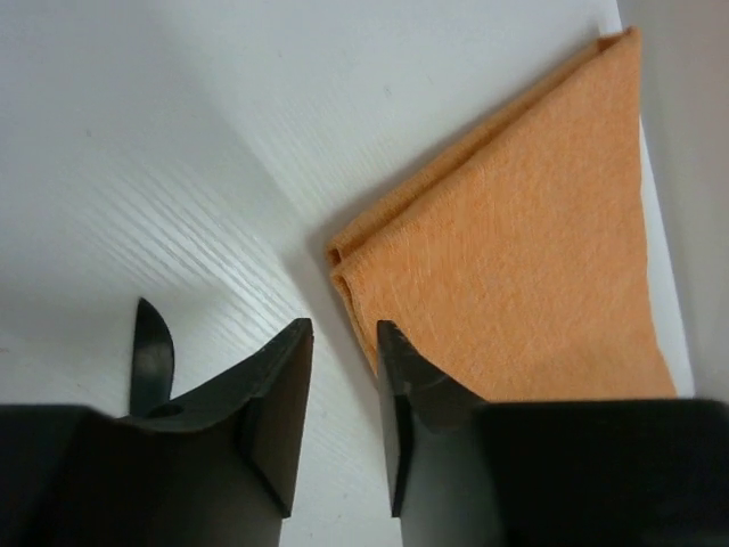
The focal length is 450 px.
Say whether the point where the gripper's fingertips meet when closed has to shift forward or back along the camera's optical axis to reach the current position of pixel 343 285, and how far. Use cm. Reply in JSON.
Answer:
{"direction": "forward", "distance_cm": 5.2}

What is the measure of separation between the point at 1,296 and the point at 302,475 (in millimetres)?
141

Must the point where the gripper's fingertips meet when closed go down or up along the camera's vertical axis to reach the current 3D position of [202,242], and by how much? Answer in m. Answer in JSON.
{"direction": "up", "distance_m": 0.030}

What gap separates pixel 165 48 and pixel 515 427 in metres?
0.169

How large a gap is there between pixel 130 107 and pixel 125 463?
142mm

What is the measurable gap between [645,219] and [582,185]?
0.196 metres

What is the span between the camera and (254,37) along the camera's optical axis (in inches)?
6.75

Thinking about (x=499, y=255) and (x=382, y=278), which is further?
(x=499, y=255)

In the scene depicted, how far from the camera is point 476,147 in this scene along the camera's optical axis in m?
0.252

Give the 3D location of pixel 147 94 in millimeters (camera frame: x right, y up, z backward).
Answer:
(-74, 63, -149)

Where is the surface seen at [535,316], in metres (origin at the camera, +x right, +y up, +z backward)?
(0.125, -0.027, -0.329)

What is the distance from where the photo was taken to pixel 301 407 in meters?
0.124

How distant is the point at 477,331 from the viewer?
0.911ft

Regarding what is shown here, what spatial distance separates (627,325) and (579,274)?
0.446ft

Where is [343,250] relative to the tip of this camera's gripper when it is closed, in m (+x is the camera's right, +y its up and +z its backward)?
(-0.005, 0.030, -0.055)

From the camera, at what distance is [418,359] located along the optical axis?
0.106 metres

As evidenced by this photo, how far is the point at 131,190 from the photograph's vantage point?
0.149 m

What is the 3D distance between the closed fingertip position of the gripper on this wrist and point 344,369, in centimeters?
7.5

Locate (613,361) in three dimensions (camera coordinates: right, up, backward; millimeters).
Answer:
(244, -81, -439)

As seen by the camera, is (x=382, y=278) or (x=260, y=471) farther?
(x=382, y=278)

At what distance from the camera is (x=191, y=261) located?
0.541 ft

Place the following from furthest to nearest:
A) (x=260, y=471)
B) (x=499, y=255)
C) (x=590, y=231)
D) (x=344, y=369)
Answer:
(x=590, y=231) > (x=499, y=255) > (x=344, y=369) > (x=260, y=471)

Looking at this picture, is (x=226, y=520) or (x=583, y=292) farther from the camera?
(x=583, y=292)

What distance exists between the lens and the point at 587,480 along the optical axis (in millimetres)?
31

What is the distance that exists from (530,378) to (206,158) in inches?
10.92

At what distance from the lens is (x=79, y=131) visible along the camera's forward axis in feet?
0.450

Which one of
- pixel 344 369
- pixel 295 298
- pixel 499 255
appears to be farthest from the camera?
pixel 499 255
